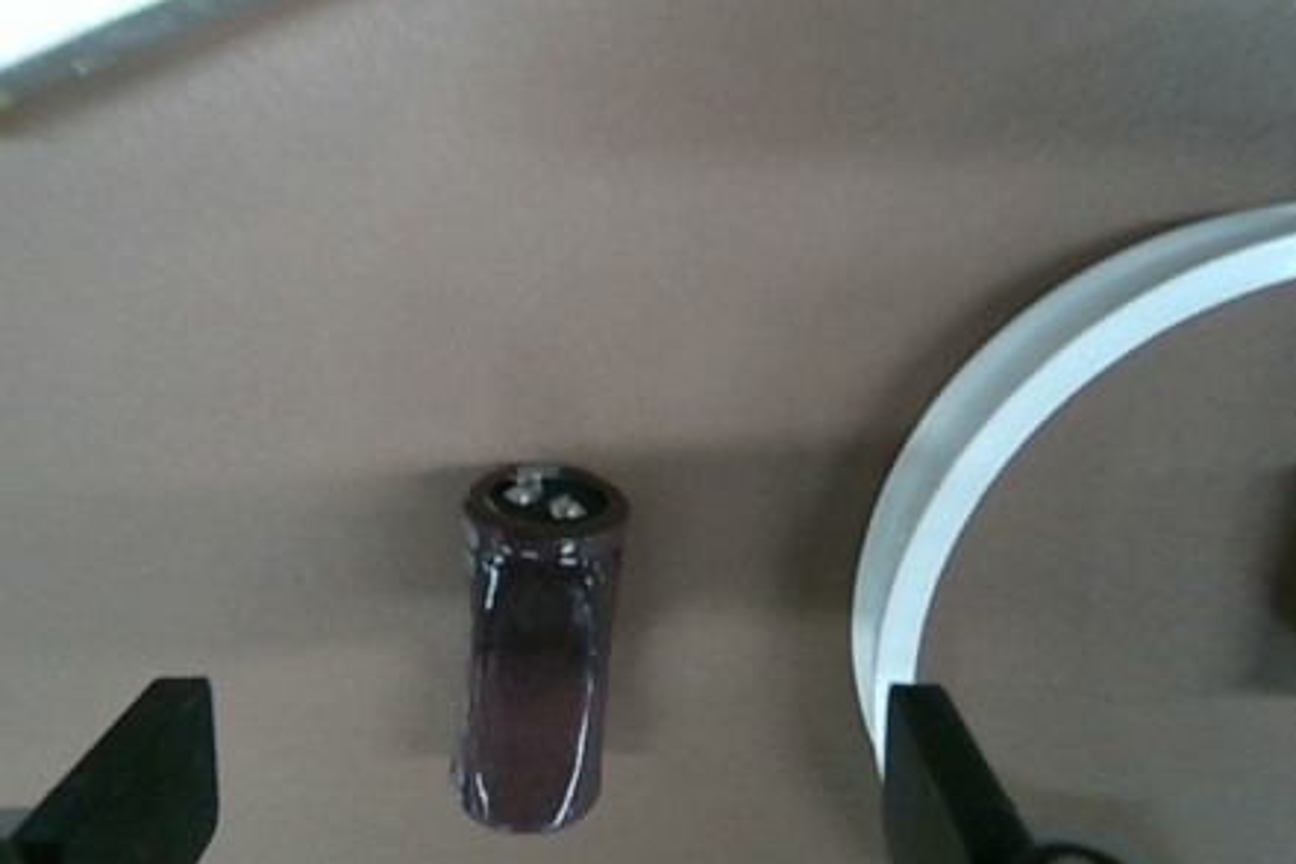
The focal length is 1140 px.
Operator: For my lab report, what is the width of the brown capacitor? No need to be exact. Write numbers in words.
Robot: One inch.
Operator: How long is the brown capacitor from one end to the other? No need to be exact. Write numbers in words.
Robot: Three inches.
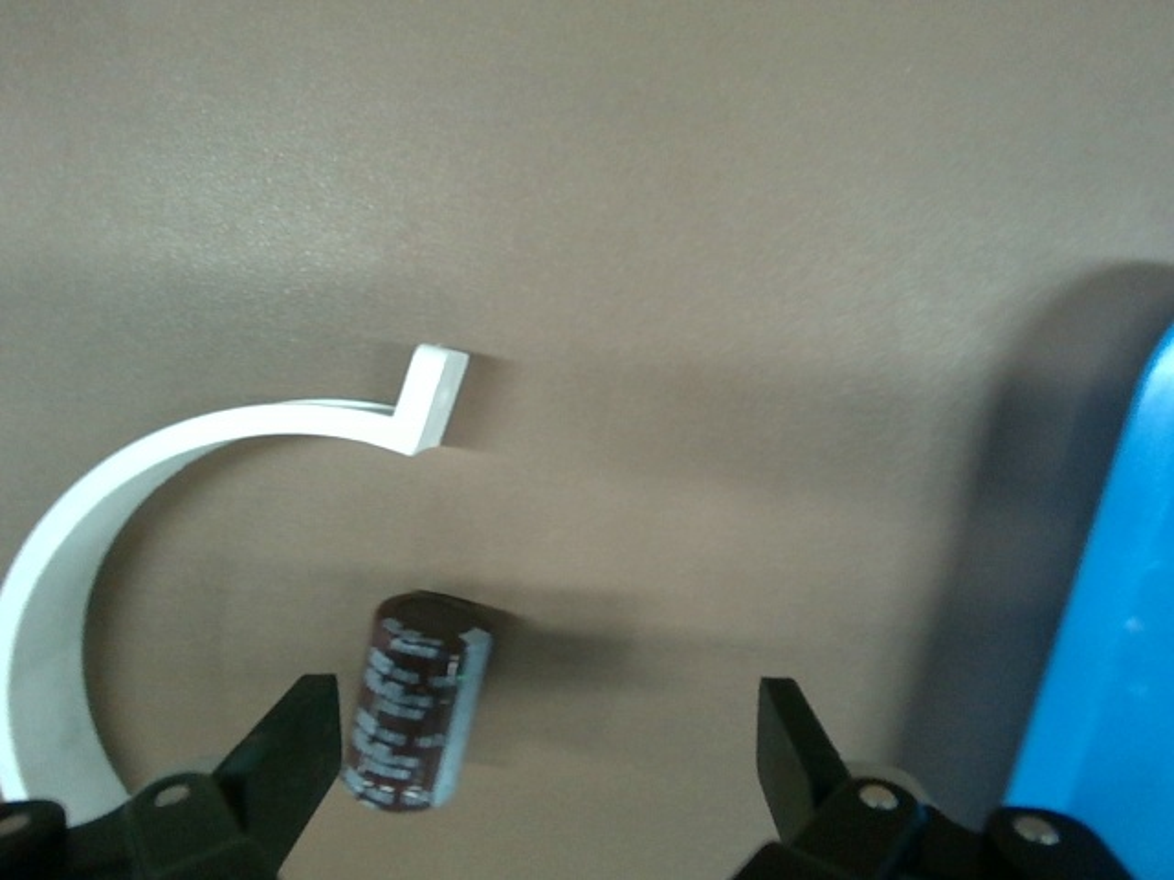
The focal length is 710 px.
Operator: For my lab report, what is the width of the dark brown electrolytic capacitor? No need to be exact. Write numbers in words.
Robot: One inch.
Operator: How long is the dark brown electrolytic capacitor from one end to the other? No need to be exact. Write numbers in words.
Robot: Two inches.
